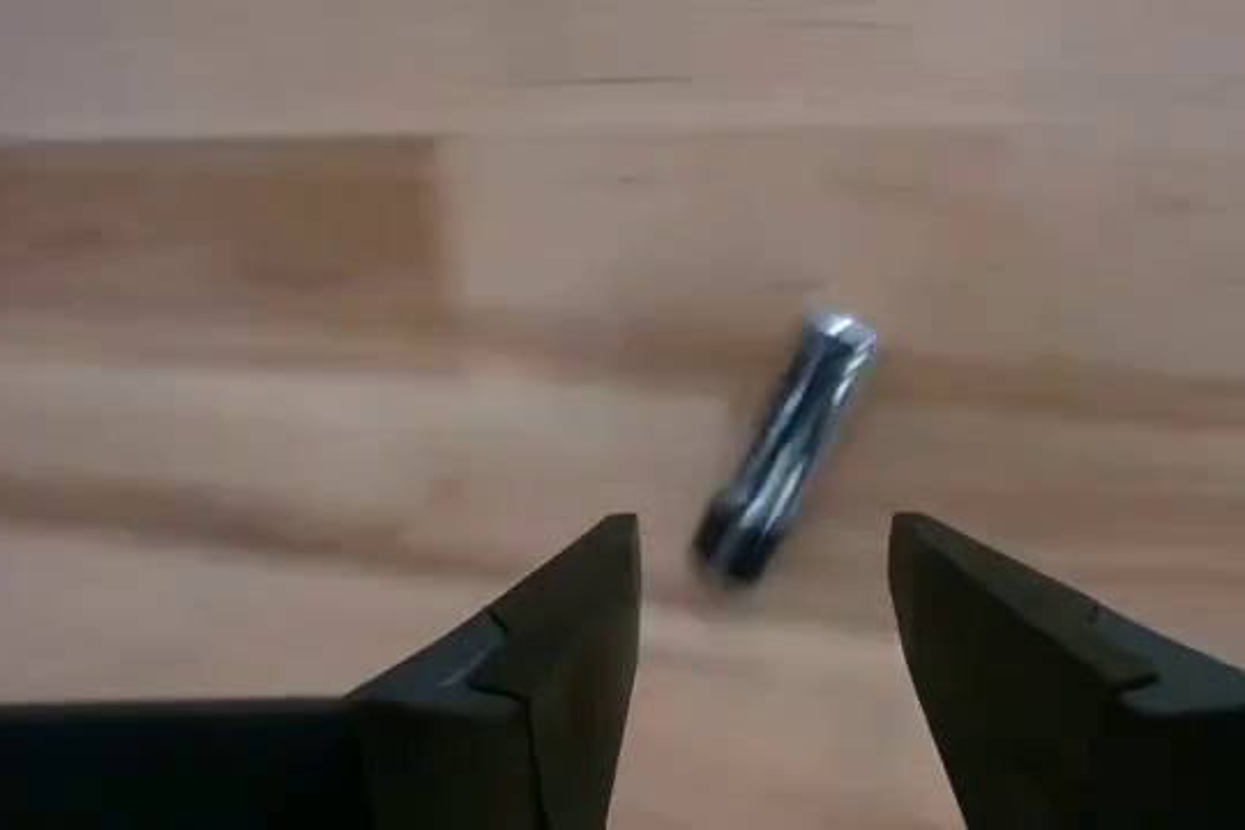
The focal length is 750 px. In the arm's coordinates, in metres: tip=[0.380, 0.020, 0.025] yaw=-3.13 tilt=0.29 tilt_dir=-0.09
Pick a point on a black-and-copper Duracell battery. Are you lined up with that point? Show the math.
Black-and-copper Duracell battery: at (755, 506)
Spot straight below the gripper: (803, 482)
Gap right in the picture ≈ -0.008 m
Gap up in the picture ≈ -0.005 m
Picture right, in the arm's axes = (cos(yaw), sin(yaw)) = (cos(-3.13), sin(-3.13)) = (-1.000, -0.012)
Picture up, in the arm's axes = (-sin(yaw), cos(yaw)) = (0.012, -1.000)
Move = gap right × picture right + gap up × picture up = -0.008 × (-1.000, -0.012) + (-0.005) × (0.012, -1.000) = (0.008, 0.005) m
Goal = tip + move = (0.380, 0.020) + (0.008, 0.005) = (0.388, 0.025) m
Distance to move = √(0.008² + 0.005²) = 0.009 m
Lined up (within 0.02 m)? 0.009 < 0.02, so yes
